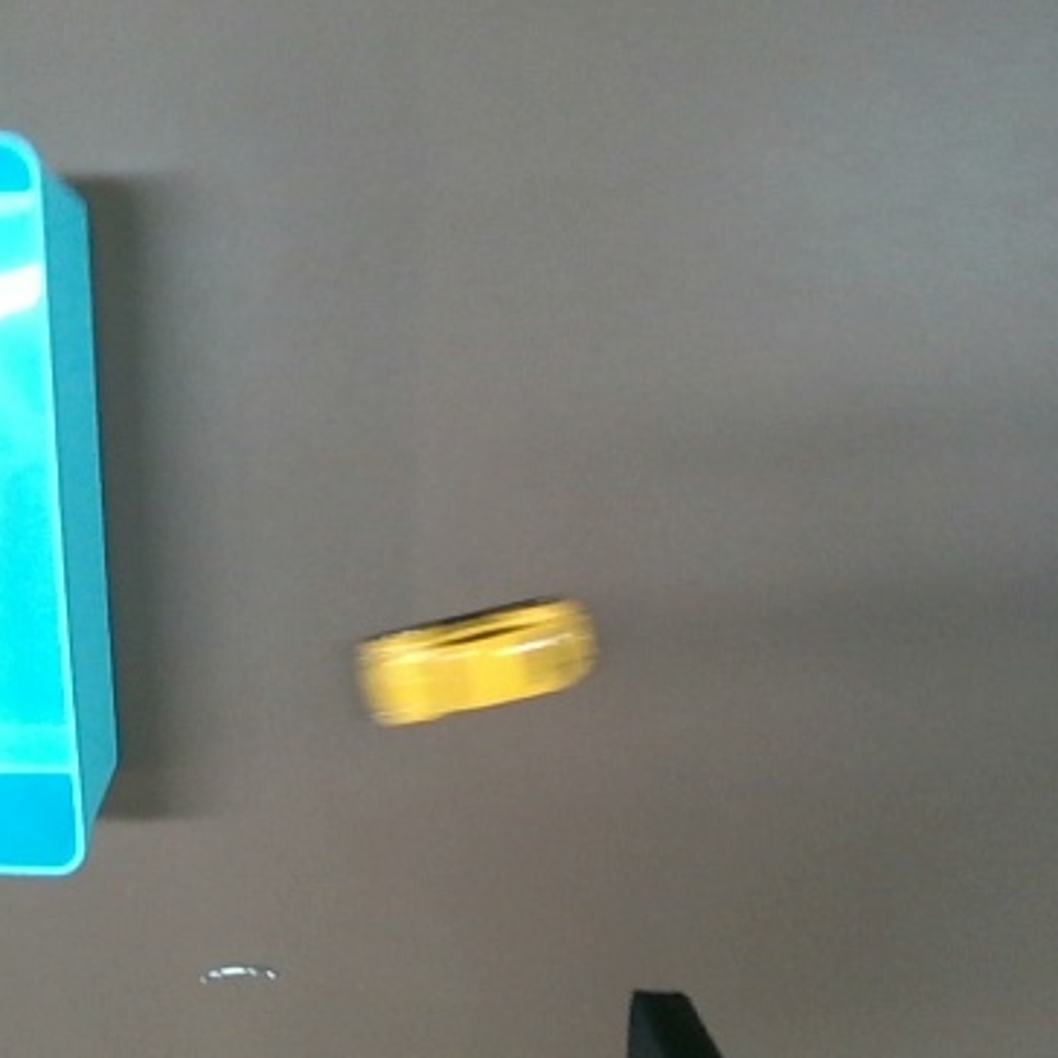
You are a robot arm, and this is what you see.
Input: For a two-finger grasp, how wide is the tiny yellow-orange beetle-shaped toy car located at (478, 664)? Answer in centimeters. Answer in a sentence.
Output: Measured across, the tiny yellow-orange beetle-shaped toy car located at (478, 664) comes to 5.1 cm.
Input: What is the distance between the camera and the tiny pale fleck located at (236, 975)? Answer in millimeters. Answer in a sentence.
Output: In camera coordinates, the tiny pale fleck located at (236, 975) has a depth of 647 mm.
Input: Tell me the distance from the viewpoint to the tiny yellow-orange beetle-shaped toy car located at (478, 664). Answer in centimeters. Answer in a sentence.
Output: The z-distance from the camera to the tiny yellow-orange beetle-shaped toy car located at (478, 664) is 58.8 cm.
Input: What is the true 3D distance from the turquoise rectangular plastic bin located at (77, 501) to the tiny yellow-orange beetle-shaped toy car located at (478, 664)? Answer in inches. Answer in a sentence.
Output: A string stretched from the turquoise rectangular plastic bin located at (77, 501) to the tiny yellow-orange beetle-shaped toy car located at (478, 664) would measure 8.6 in.
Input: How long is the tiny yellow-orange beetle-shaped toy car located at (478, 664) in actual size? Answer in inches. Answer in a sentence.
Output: The object referred to as the tiny yellow-orange beetle-shaped toy car located at (478, 664) is roughly 5.0 in long.
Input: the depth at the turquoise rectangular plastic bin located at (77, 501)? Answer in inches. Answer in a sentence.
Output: The distance from the camera to the turquoise rectangular plastic bin located at (77, 501) is 20.9 in.
